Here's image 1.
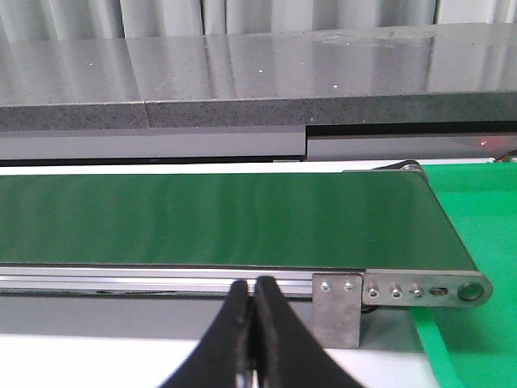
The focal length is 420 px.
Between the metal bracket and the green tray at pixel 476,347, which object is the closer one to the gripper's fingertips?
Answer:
metal bracket
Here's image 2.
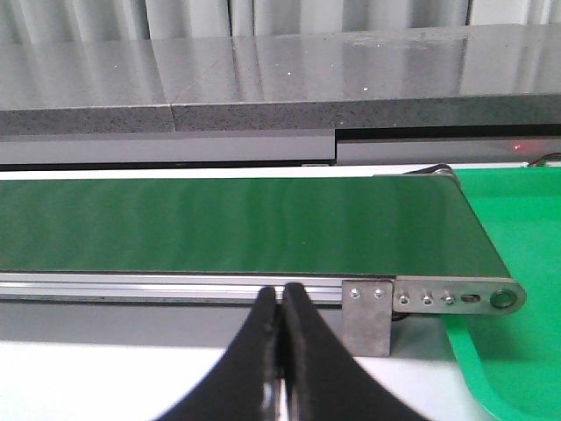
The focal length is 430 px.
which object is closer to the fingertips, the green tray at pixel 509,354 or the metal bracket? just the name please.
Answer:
metal bracket
